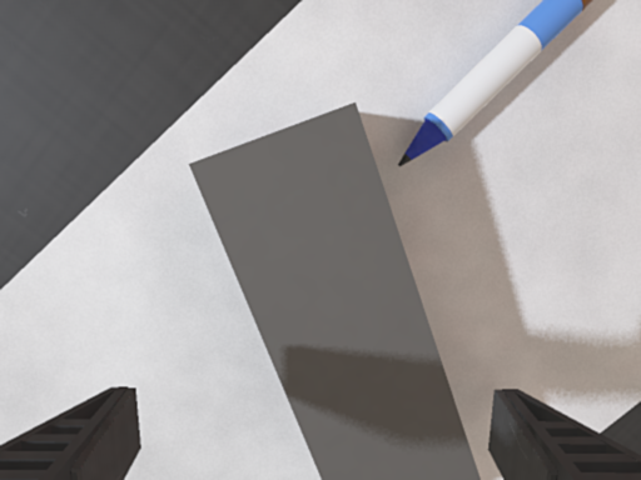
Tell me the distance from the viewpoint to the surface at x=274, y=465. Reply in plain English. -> From the lens, the surface at x=274, y=465 is about 19.8 centimetres away.
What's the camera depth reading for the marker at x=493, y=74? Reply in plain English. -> Looking through the camera, the marker at x=493, y=74 is about 15.9 centimetres away.
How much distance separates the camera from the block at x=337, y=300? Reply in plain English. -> From where the picture was taken, the block at x=337, y=300 is about 14.2 centimetres away.
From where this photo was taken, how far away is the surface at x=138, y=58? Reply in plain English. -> The surface at x=138, y=58 has a depth from the camera of 16.3 centimetres.
